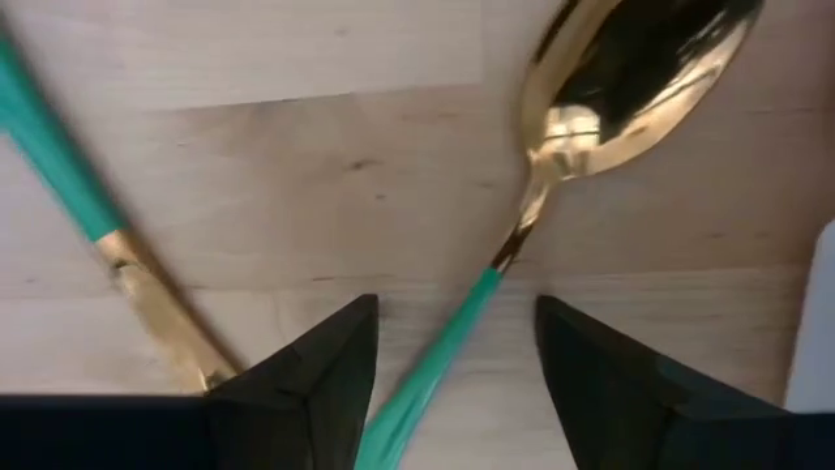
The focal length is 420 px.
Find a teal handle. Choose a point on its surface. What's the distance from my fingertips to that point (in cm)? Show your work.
Where the fingertips would meet: pixel (460, 310), depth ≈ 10.9 cm
Teal handle: pixel (30, 122), depth ≈ 9.4 cm
Ahead = object depth − fingertip depth = 9.4 − 10.9 = -1.5 cm
Right of the fingertips ≈ -9.8 cm
Down from the fingertips ≈ -4.4 cm
Total distance = √(ahead² + right² + down²) = √((-1.5)² + (-9.8)² + (-4.4)²) = 10.8 cm
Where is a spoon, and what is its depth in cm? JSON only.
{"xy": [633, 56], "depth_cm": 8.0}
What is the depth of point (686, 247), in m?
0.093
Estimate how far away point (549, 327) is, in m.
0.096
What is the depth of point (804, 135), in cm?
8.4
